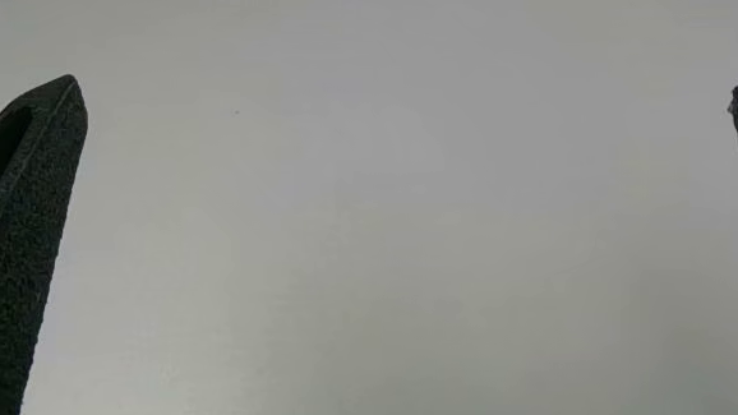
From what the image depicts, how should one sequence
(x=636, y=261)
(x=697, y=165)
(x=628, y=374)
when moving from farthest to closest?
(x=697, y=165) → (x=636, y=261) → (x=628, y=374)

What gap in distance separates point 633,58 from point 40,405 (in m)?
0.253

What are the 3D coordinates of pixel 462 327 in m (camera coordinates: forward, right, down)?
(0.253, 0.028, 0.035)

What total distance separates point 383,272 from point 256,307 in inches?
1.64

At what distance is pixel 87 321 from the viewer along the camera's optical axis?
0.852 feet

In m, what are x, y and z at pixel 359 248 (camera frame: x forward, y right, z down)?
(0.274, -0.003, 0.013)

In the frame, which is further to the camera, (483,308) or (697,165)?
(697,165)

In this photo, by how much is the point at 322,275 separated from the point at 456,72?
11.4 cm

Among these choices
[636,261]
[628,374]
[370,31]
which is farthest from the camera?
[370,31]

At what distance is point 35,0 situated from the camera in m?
0.385

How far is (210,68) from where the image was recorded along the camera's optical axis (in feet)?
1.126

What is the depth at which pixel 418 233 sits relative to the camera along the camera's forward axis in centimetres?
27.7

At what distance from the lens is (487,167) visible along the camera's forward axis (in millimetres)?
296

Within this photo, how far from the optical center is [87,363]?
249mm

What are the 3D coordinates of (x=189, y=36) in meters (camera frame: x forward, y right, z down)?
(0.360, -0.080, -0.076)

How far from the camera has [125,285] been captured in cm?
26.8

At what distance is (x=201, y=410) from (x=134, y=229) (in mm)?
76

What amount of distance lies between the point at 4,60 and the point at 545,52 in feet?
0.766

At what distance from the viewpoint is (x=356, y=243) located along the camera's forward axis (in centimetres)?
27.6

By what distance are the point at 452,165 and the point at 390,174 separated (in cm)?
2.3

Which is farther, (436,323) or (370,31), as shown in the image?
(370,31)

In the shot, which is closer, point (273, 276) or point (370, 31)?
point (273, 276)

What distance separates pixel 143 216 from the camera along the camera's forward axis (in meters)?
0.288
